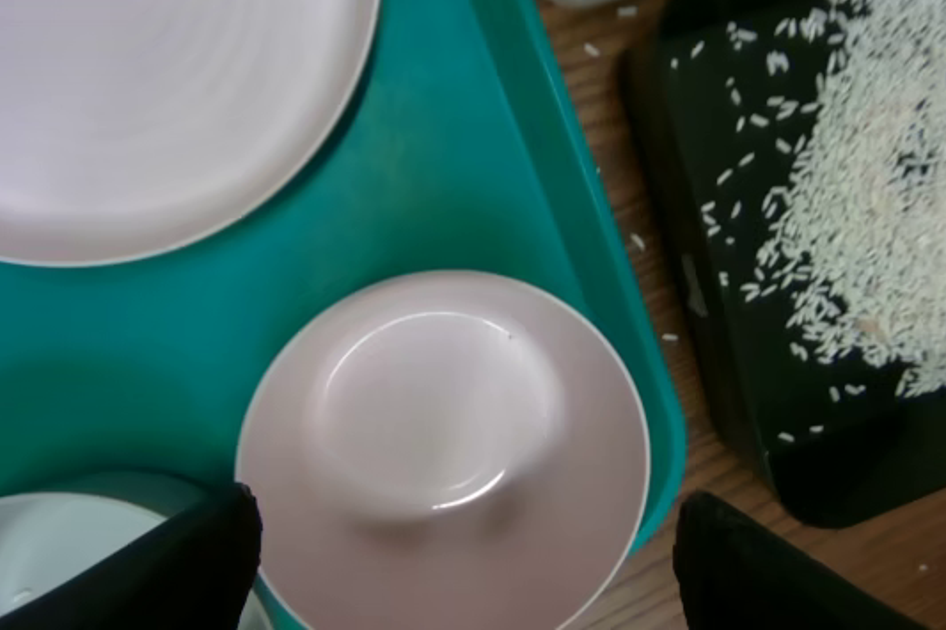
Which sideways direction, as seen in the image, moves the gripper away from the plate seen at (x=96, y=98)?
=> right
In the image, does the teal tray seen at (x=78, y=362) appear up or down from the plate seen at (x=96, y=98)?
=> down
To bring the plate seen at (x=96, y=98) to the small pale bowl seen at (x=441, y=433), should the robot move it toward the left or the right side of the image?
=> right
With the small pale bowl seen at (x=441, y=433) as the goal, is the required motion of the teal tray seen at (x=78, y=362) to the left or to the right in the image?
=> right
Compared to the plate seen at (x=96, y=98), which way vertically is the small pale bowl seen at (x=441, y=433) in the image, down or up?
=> down
